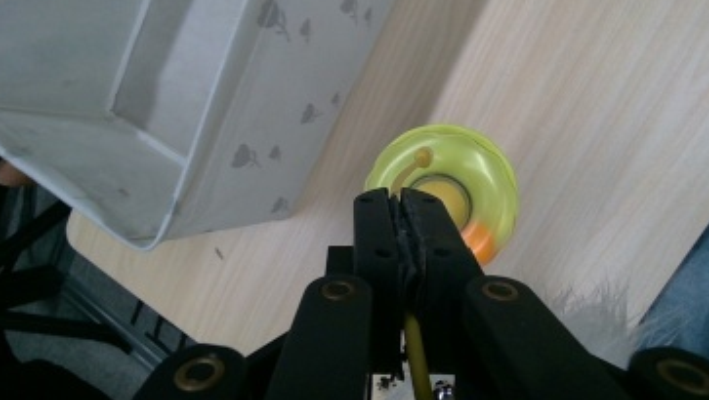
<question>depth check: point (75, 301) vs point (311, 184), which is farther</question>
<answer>Probably point (75, 301).</answer>
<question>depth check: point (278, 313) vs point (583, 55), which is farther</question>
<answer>Probably point (278, 313).</answer>
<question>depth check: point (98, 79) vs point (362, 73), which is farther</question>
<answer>Probably point (98, 79).</answer>
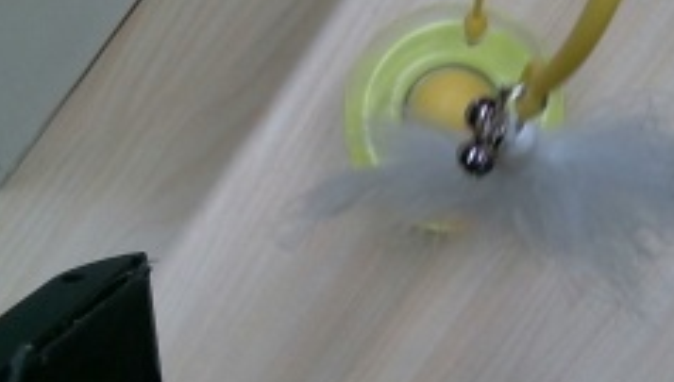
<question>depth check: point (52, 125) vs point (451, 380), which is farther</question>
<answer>Probably point (52, 125).</answer>
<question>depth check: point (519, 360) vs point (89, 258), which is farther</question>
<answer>Probably point (89, 258).</answer>
